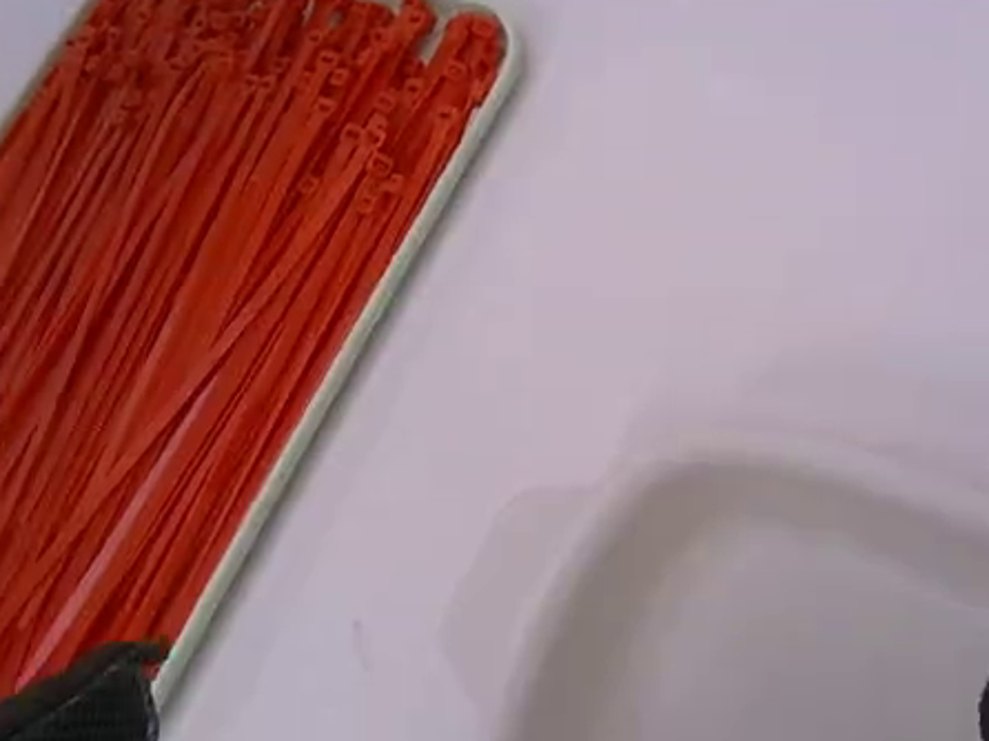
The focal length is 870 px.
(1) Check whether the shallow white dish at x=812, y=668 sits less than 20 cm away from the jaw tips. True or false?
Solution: true
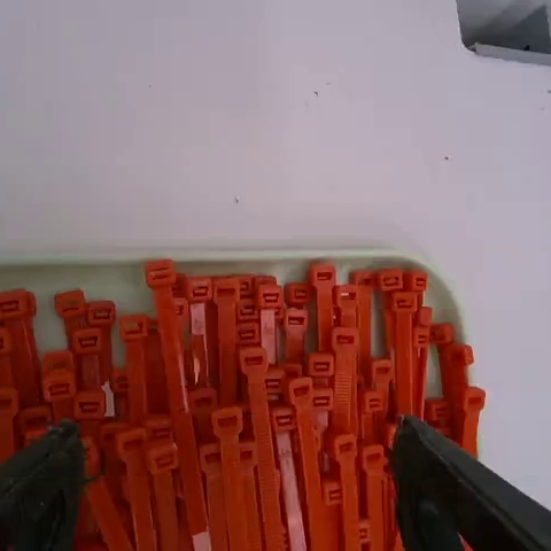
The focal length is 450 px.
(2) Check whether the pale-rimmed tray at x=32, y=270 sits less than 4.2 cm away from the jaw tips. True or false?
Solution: false
